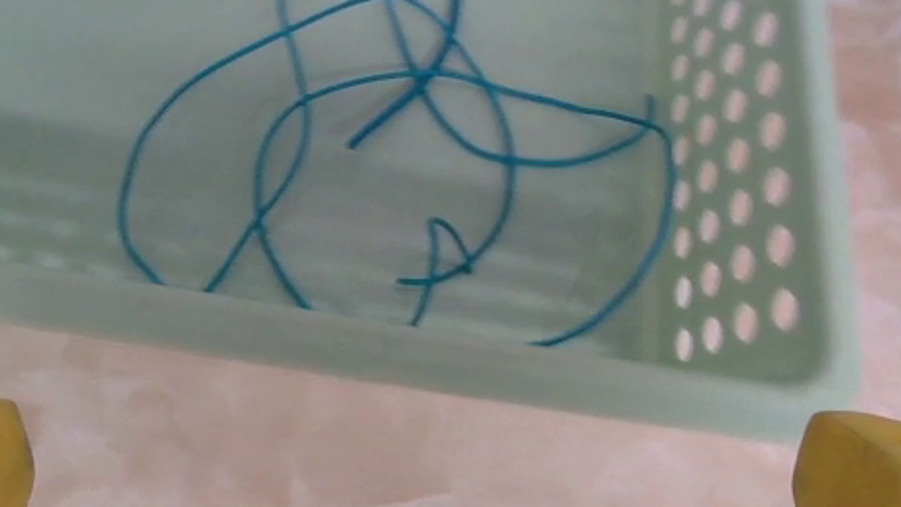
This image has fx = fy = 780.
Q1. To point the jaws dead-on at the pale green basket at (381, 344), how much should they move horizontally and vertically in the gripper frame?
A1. left 0.2 in; down 0.8 in

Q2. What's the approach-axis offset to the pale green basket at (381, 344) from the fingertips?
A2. 1.7 in

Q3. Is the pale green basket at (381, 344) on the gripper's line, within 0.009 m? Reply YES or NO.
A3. NO

